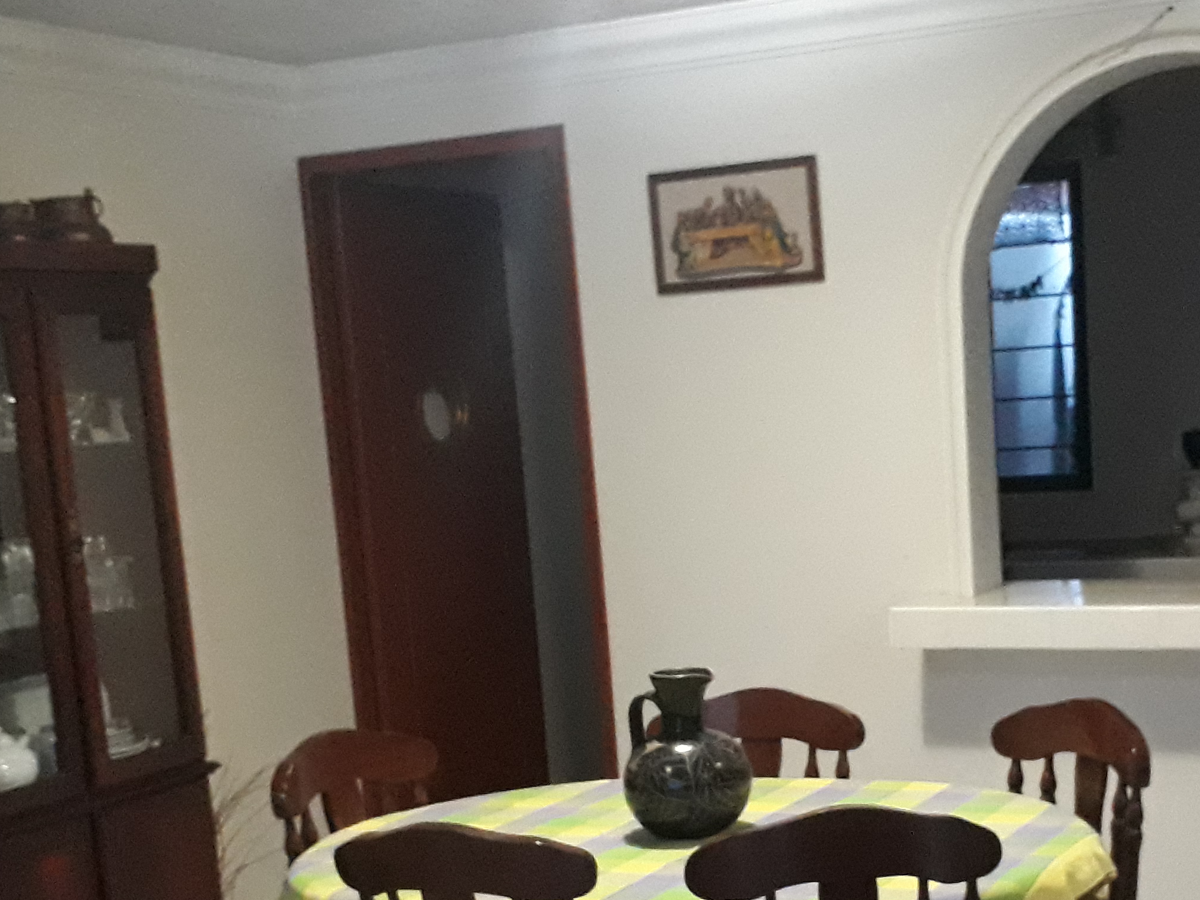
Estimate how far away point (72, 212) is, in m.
4.20
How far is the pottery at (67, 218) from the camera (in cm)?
427.4
